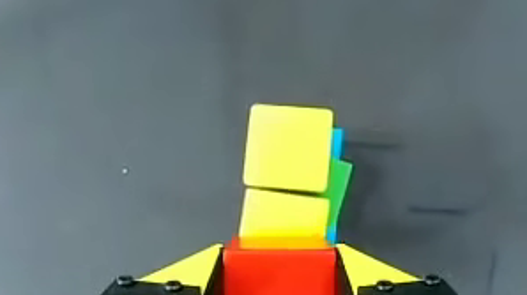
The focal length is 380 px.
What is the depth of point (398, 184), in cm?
21.4
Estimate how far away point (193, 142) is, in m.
0.227
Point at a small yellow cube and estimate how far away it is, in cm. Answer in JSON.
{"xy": [278, 216], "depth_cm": 12.8}
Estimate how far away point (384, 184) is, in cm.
21.4
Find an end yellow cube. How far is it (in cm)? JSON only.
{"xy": [287, 136], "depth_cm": 13.5}
